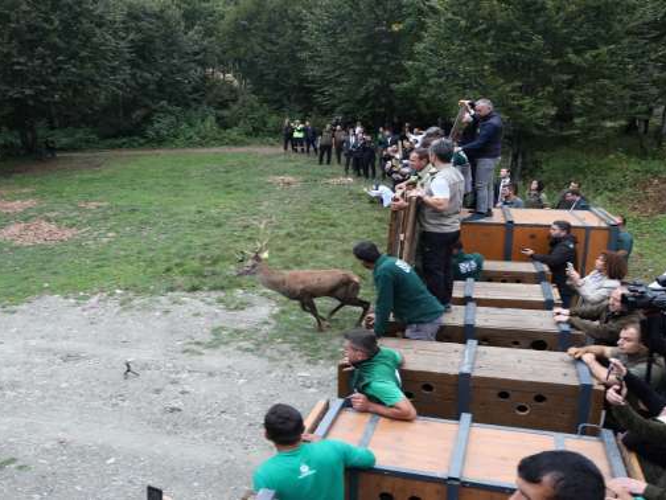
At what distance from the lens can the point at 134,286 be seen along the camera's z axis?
461 inches

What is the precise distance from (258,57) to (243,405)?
1498 inches

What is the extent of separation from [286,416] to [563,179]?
20.0m

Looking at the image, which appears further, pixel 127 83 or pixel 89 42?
pixel 127 83

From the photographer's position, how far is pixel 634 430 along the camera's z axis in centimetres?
443

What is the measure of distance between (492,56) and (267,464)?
61.8 ft

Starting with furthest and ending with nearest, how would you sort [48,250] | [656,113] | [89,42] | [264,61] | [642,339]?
[264,61], [656,113], [89,42], [48,250], [642,339]

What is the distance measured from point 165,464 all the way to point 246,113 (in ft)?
118

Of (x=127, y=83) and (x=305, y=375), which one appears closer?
(x=305, y=375)

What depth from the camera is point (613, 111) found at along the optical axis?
20.3m

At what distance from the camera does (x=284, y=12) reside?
42035mm

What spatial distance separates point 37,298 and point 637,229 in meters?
13.9

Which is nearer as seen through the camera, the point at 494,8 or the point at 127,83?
the point at 494,8

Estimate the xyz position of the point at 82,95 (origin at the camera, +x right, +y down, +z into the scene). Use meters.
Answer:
(-12.03, -7.39, 29.57)

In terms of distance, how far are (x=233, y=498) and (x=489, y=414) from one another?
8.18 feet

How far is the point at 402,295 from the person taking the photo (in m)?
6.12

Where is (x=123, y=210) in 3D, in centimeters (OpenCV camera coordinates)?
(-619, -115, 1824)

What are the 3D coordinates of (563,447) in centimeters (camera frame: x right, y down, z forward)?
(152, 130, 417)

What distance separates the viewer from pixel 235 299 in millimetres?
10999

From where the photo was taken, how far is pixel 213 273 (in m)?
12.4

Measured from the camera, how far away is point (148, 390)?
7.81 metres

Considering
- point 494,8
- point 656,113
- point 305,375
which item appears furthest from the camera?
point 656,113

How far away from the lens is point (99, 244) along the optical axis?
582 inches
